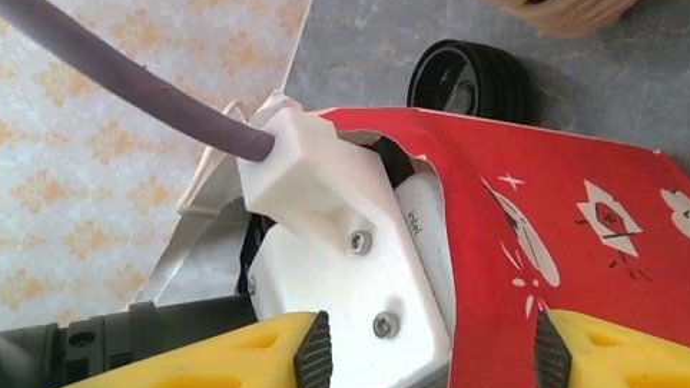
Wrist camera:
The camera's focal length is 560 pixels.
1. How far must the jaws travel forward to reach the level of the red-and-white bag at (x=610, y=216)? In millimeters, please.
110 millimeters or so.
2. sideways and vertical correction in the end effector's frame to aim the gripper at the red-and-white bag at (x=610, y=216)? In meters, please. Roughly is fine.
Shift 0.07 meters right and 0.05 meters down.
